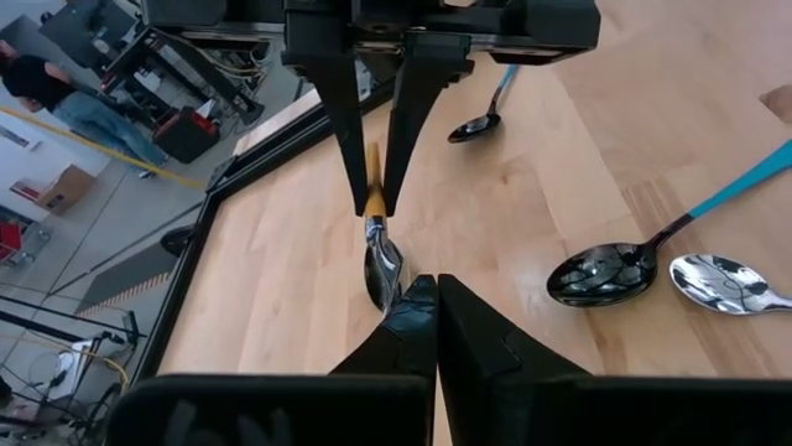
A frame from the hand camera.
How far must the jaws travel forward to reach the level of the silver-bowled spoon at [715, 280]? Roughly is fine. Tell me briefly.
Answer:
Estimated 8cm.
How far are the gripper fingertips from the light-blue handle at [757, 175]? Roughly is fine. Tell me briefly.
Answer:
I'd put it at 23cm.
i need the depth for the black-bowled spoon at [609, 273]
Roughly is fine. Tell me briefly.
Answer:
Depth: 22cm.
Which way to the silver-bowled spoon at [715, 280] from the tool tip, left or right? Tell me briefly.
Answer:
Easy: right.
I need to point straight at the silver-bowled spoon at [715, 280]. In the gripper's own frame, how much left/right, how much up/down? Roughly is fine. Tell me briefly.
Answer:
Go 15cm to the right and 4cm down.
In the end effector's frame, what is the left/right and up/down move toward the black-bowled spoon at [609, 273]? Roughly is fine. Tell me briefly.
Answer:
You'd move 11cm to the right and 5cm down.
